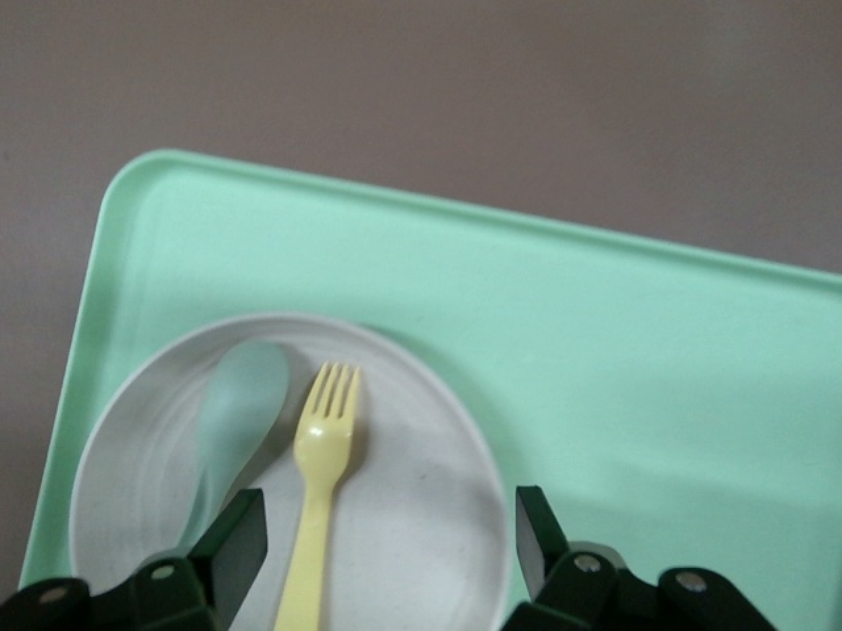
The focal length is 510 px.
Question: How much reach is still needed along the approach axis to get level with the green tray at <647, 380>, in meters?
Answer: 0.067

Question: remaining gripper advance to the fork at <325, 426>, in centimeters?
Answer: 6.6

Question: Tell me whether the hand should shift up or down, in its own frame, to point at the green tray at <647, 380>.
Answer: up

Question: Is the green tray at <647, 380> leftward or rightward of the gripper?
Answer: right

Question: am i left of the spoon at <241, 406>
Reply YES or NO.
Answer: NO

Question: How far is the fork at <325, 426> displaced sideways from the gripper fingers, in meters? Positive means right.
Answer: -0.033

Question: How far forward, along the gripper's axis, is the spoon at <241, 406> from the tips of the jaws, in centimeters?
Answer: 6.1

